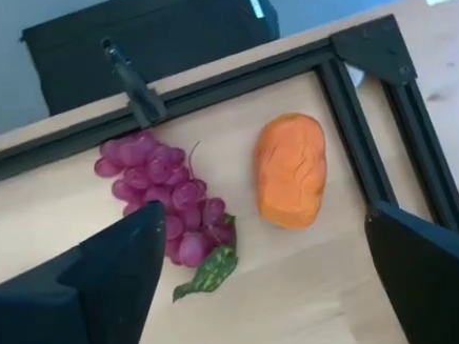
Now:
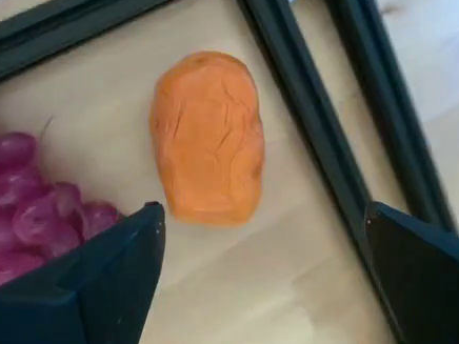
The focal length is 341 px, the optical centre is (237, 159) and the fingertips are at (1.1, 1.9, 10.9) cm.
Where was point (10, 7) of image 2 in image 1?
[186, 80]
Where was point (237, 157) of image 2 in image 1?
[307, 178]
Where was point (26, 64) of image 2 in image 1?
[190, 110]
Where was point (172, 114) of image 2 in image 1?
[269, 147]
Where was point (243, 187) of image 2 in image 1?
[308, 199]
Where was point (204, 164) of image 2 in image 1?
[285, 179]
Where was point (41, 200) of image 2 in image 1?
[189, 184]
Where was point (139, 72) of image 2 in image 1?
[251, 121]
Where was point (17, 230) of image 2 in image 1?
[174, 199]
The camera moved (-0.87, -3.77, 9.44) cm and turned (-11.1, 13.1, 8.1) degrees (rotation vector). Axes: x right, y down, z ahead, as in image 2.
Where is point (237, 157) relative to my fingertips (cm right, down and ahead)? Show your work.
In image 1: (307, 178)
Lens distortion: small
Corrected for the turn = (307, 178) rotated by (11.1, -13.1, -8.1) degrees = (226, 107)
Disparity in y = 107 - 157 = -50 px
Pixels from centre = 107 - 159 = -52 px
Depth = (focal length * move down - pixels from centre * move ahead) / disparity = (341 * (-3.77) - (-52) * 9.44) / (-50) = (-1285.57 - (-490.88)) / (-50) = -794.69 / (-50) = 15.9 cm
Right of the camera = (x - centre x) * depth / focal length = (237 - 237) * 15.9 / 341 = 0.0 cm
Down from the camera = (y - centre y) * depth / focal length = (157 - 159) * 15.9 / 341 = -0.1 cm
From the fingertips = (right, down, depth) - fingertips = (0.0, -0.1, 15.9) - (1.1, 1.9, 10.9) = (-1.1, -2.0, 5.0) cm
Would the fingertips close on that exact spot? no
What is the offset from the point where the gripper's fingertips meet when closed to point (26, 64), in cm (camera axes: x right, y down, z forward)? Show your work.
In image 1: (190, 110)
Lens distortion: small
Corrected for the turn = (190, 110) rotated by (11.1, -13.1, -8.1) degrees = (90, 48)
Disparity in x = 90 - 26 = 64 px
Pixels from centre = 90 - 237 = -147 px
Depth = (focal length * move right - pixels from centre * move ahead) / disparity = (341 * (-0.87) - (-147) * 9.44) / 64 = (-296.67 - (-1387.68)) / 64 = 1091.01 / 64 = 17.0 cm
Right of the camera: about -10.7 cm
Down from the camera: about -4.8 cm
From the fingertips = (right, down, depth) - fingertips = (-10.7, -4.8, 17.0) - (1.1, 1.9, 10.9) = (-11.8, -6.7, 6.1) cm
Would the fingertips close on that exact spot? no
